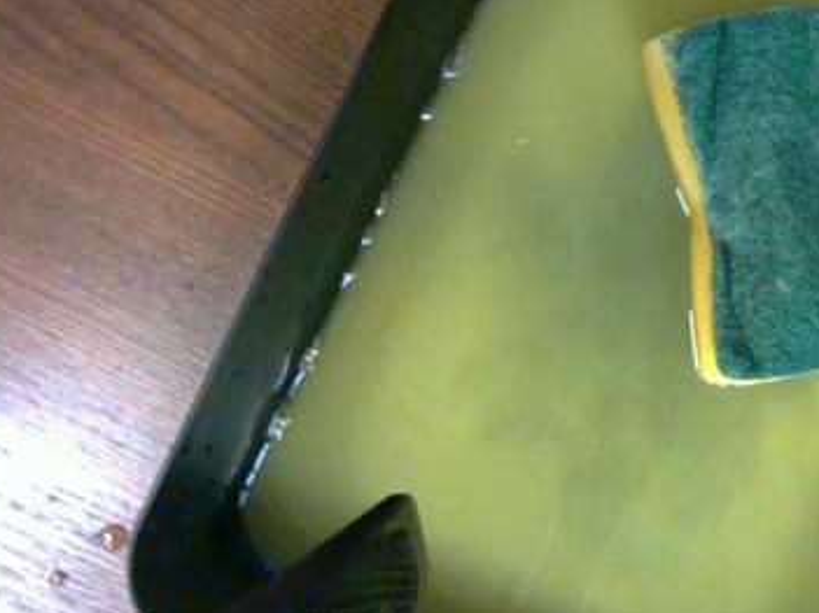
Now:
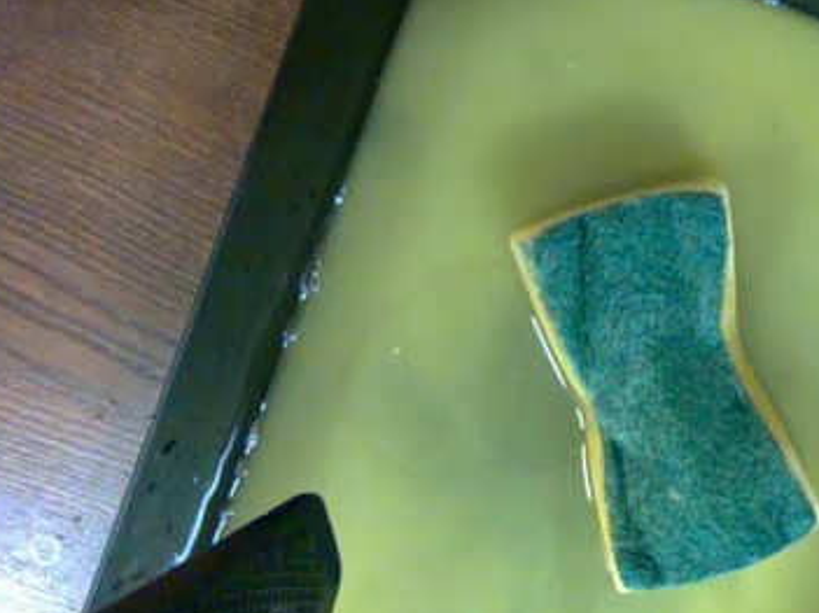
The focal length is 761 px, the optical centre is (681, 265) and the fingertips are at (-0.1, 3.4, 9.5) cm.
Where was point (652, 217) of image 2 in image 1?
[790, 25]
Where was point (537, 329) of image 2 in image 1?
[663, 126]
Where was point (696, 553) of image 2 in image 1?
[794, 345]
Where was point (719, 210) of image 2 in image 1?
out of view
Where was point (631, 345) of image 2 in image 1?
[757, 140]
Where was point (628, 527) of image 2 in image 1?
[731, 319]
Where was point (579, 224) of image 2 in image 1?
[720, 26]
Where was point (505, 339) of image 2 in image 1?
[619, 145]
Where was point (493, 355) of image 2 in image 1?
[607, 159]
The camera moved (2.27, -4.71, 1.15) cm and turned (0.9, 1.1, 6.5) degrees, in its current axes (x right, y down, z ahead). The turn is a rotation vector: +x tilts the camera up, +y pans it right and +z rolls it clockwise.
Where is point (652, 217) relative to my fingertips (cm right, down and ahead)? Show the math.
In image 1: (790, 25)
Lens distortion: small
Corrected for the turn = (790, 25) rotated by (-0.9, -1.1, -6.5) degrees = (748, 29)
Disparity in y = 29 - 217 = -188 px
Pixels from centre = 29 - 265 = -236 px
Depth = (focal length * move down - pixels from centre * move ahead) / disparity = (761 * (-4.71) - (-236) * 1.15) / (-188) = (-3584.31 - (-271.4)) / (-188) = -3312.91 / (-188) = 17.6 cm
Right of the camera = (x - centre x) * depth / focal length = (652 - 681) * 17.6 / 761 = -0.7 cm
Down from the camera = (y - centre y) * depth / focal length = (217 - 265) * 17.6 / 761 = -1.1 cm
From the fingertips = (right, down, depth) - fingertips = (-0.7, -1.1, 17.6) - (-0.1, 3.4, 9.5) = (-0.6, -4.5, 8.1) cm
Between the fingers? no
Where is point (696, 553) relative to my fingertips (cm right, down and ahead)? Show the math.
In image 1: (794, 345)
Lens distortion: small
Corrected for the turn = (794, 345) rotated by (-0.9, -1.1, -6.5) degrees = (788, 344)
Disparity in y = 344 - 553 = -209 px
Pixels from centre = 344 - 265 = 79 px
Depth = (focal length * move down - pixels from centre * move ahead) / disparity = (761 * (-4.71) - 79 * 1.15) / (-209) = (-3584.31 - 90.85) / (-209) = -3675.16 / (-209) = 17.6 cm
Right of the camera = (x - centre x) * depth / focal length = (696 - 681) * 17.6 / 761 = 0.3 cm
Down from the camera = (y - centre y) * depth / focal length = (553 - 265) * 17.6 / 761 = 6.7 cm
From the fingertips = (right, down, depth) - fingertips = (0.3, 6.7, 17.6) - (-0.1, 3.4, 9.5) = (0.4, 3.3, 8.1) cm
Between the fingers? no
